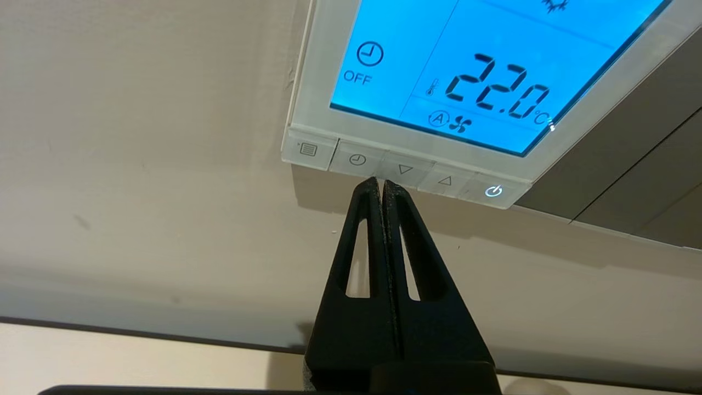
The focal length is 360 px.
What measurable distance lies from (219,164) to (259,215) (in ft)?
0.118

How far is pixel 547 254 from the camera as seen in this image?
7.61 inches

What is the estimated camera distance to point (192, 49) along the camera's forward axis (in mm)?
109

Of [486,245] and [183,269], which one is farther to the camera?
[183,269]

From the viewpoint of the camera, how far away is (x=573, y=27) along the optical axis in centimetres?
8.5

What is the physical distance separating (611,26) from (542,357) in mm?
326

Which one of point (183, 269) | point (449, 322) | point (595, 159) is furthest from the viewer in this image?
point (183, 269)

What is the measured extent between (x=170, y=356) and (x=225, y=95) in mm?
197

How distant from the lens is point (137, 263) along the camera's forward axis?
0.212m

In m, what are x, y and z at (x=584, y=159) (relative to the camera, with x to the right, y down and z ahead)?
(0.079, -0.015, 0.121)

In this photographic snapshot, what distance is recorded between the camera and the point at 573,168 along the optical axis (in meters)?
0.124

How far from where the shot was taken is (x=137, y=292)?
242 mm

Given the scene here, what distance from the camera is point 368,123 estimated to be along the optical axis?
0.108 m

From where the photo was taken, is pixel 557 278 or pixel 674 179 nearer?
pixel 674 179

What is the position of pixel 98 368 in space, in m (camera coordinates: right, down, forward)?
(-0.159, 0.104, 0.221)

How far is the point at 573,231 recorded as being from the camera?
17.6 cm

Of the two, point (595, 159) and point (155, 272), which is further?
point (155, 272)

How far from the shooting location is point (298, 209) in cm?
16.8

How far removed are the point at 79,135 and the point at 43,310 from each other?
0.209 m

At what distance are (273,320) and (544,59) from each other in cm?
24.6

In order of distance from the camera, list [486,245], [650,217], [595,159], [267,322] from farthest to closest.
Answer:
1. [267,322]
2. [486,245]
3. [650,217]
4. [595,159]

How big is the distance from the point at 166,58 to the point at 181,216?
0.283ft

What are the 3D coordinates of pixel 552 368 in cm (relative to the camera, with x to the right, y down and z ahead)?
(19.9, 16.6, 35.2)
